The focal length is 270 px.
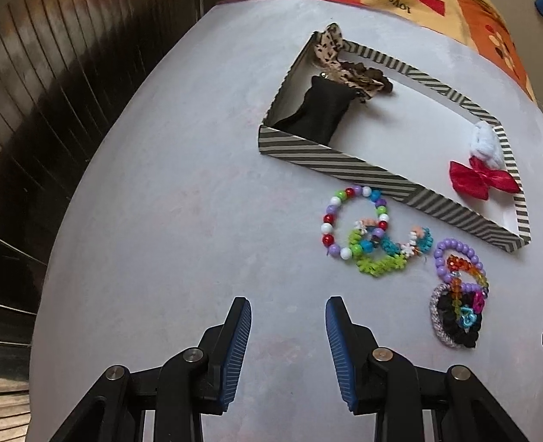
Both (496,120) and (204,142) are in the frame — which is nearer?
(204,142)

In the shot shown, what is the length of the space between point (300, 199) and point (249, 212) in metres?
0.05

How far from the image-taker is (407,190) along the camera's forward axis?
216 mm

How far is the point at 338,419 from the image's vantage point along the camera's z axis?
0.16m

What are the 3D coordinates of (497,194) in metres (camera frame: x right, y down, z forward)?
(0.310, -0.042, 0.266)

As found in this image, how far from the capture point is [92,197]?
210 millimetres

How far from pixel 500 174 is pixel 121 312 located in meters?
0.43

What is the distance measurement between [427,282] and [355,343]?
0.17 metres

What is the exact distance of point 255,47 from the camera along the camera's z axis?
31.9 centimetres

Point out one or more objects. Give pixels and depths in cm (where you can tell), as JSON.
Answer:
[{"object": "black pouch", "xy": [319, 113], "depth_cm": 23.1}, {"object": "red bow", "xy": [484, 177], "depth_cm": 24.3}, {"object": "wooden-slat wall", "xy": [30, 76]}, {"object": "purple bead bracelet", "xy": [440, 262]}, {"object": "striped shallow box", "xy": [332, 159], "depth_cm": 21.7}]

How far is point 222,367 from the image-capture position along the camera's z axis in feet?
0.23

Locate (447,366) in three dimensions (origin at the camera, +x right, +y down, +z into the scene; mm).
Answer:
(160, 132, 176)

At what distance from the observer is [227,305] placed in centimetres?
18.7

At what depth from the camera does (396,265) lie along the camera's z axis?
0.20 metres

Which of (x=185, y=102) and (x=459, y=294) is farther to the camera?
(x=185, y=102)

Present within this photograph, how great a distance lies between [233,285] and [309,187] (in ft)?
0.35

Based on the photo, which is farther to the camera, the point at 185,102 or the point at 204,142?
the point at 185,102

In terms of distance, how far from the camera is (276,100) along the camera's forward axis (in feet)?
0.76
